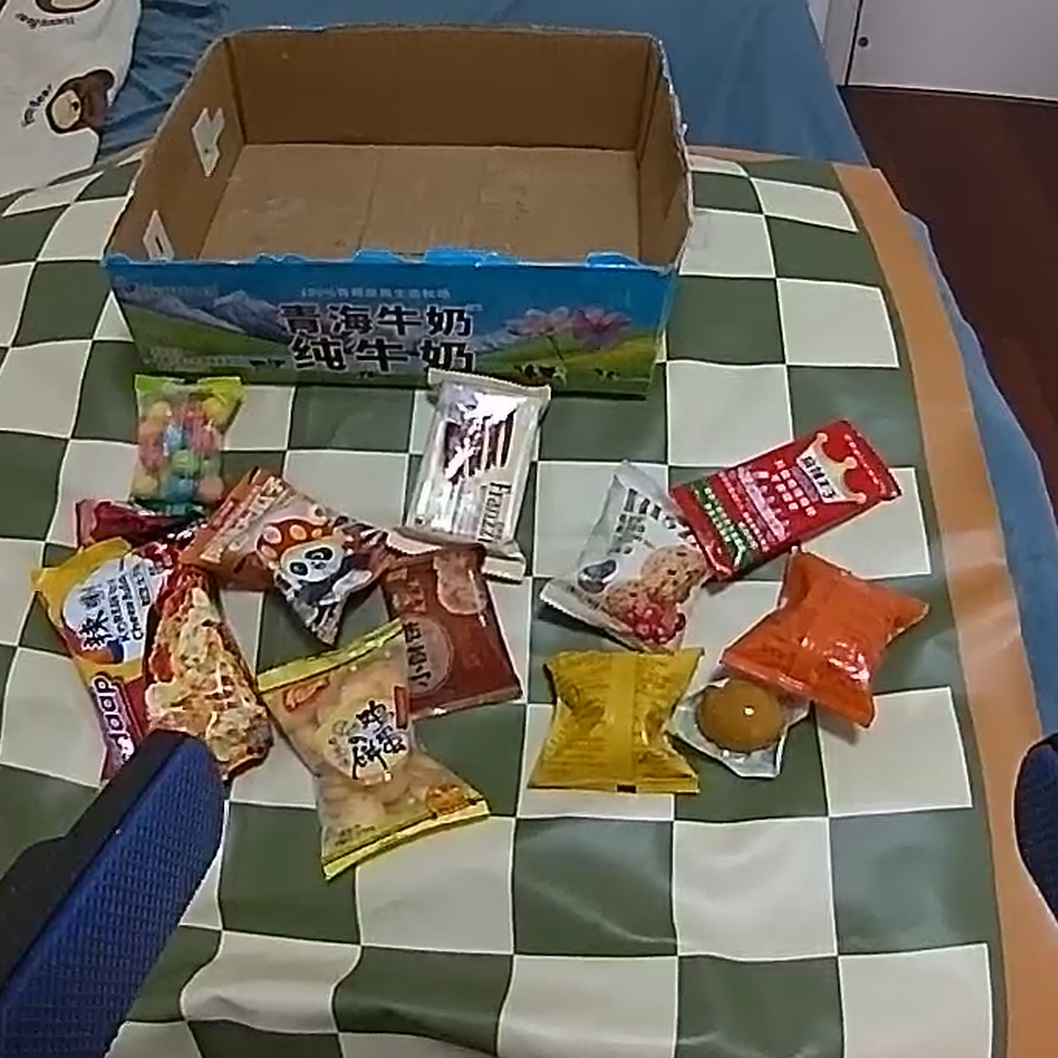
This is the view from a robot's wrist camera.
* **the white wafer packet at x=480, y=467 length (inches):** 4.2
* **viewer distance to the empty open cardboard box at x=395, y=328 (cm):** 58.0
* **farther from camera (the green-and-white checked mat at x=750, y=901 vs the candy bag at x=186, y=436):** candy bag
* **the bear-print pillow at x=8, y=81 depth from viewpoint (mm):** 1307
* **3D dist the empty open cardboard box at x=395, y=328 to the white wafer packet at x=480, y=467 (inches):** 4.0
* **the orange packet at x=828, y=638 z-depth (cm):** 53.7
